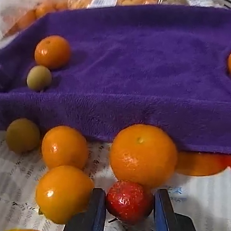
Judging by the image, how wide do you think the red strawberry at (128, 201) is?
0.024 metres

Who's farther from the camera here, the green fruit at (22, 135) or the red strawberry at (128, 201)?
the green fruit

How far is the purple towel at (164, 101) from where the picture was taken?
0.141 metres

